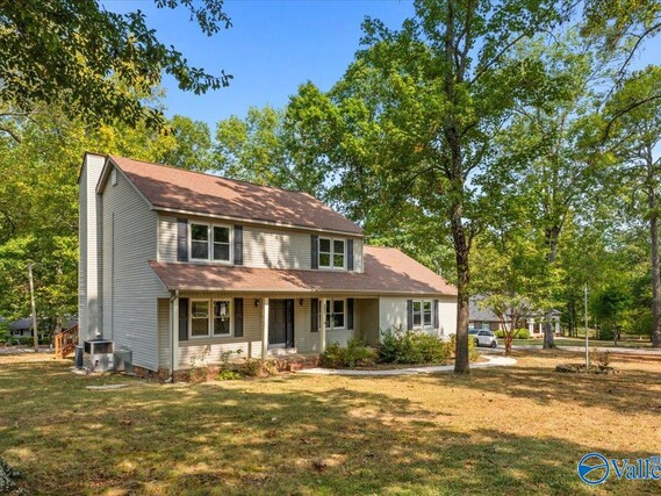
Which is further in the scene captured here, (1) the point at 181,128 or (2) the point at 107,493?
(1) the point at 181,128

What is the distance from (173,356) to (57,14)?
30.7 ft

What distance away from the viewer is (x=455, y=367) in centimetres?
1553

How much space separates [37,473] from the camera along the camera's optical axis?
5.31m

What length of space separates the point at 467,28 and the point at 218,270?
1139cm

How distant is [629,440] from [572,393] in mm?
4754

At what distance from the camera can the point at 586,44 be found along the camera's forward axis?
12.4m

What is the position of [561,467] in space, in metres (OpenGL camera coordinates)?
(3.01, -2.86, -5.82)

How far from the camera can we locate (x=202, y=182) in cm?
1844

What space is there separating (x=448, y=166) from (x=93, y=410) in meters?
12.4

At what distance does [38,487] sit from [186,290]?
8.48 meters

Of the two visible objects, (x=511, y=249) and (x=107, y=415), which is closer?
(x=107, y=415)

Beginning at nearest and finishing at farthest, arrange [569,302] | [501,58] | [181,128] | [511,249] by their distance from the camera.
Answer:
[501,58] < [511,249] < [181,128] < [569,302]

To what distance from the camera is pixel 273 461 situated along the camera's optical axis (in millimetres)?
5973

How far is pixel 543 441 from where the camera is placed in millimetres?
7059

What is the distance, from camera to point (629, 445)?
22.5 feet

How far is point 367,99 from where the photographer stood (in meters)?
35.2

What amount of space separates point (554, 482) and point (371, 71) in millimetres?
32092

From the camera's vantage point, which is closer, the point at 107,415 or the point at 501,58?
the point at 107,415

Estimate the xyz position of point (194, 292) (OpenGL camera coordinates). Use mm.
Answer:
(-4131, -1341, -13470)

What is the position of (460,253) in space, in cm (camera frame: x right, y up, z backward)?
(446, -20, -1529)

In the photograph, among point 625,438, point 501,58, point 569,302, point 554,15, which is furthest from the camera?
point 569,302

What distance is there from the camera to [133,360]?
1540 centimetres
